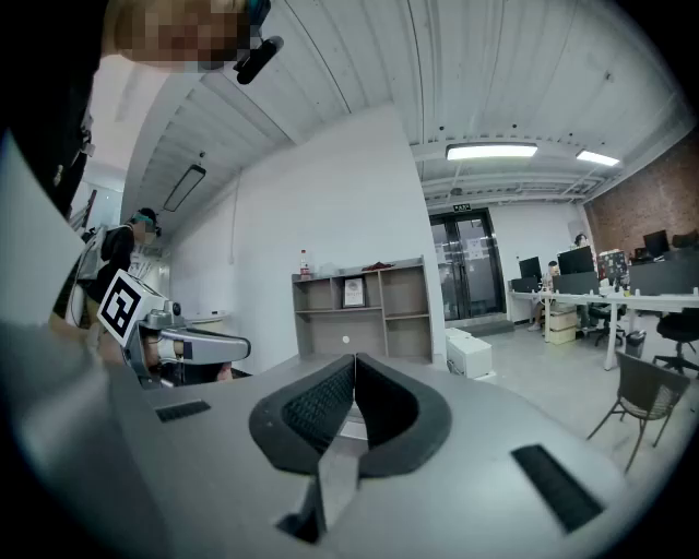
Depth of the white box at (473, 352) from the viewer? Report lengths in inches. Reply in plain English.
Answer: Along the camera's viewing axis, the white box at (473, 352) is 45.9 inches out.
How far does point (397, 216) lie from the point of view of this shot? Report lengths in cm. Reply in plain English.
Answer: The distance between the lens and point (397, 216) is 106.8 centimeters.
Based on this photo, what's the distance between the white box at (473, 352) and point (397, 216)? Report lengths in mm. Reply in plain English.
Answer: Between the white box at (473, 352) and point (397, 216), the distance is 1305 millimeters.
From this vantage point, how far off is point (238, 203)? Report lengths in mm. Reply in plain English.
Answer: In camera coordinates, point (238, 203) has a depth of 1711 millimeters.
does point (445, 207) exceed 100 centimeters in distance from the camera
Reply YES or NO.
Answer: YES
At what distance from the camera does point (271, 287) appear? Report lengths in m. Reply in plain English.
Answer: The distance from the camera to point (271, 287) is 1.394 meters.
